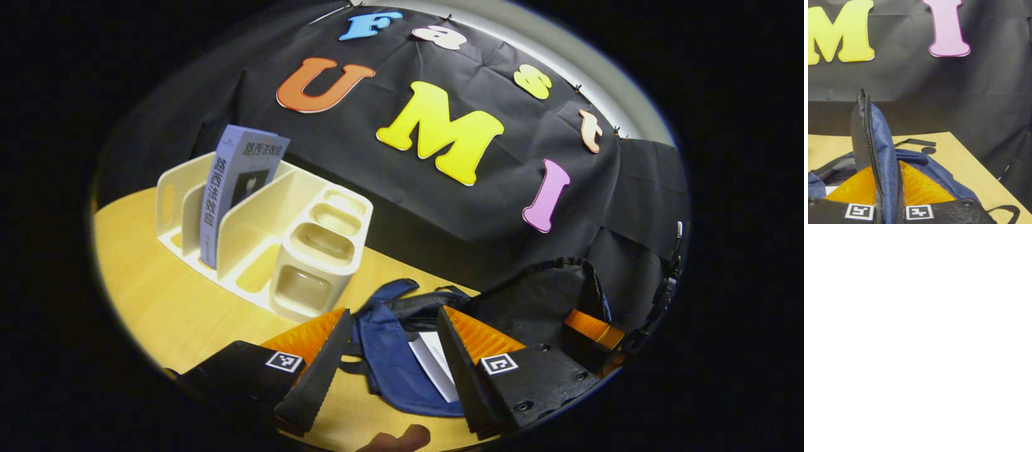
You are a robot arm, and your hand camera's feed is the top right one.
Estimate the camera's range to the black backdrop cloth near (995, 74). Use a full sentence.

From the lens, the black backdrop cloth near (995, 74) is about 606 mm away.

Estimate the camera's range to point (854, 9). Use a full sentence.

From the lens, point (854, 9) is about 493 mm away.

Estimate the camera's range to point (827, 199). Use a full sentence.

From the lens, point (827, 199) is about 71 mm away.

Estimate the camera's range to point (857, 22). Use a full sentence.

From the lens, point (857, 22) is about 511 mm away.

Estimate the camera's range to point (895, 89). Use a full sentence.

From the lens, point (895, 89) is about 587 mm away.

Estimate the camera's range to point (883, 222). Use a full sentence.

From the lens, point (883, 222) is about 65 mm away.

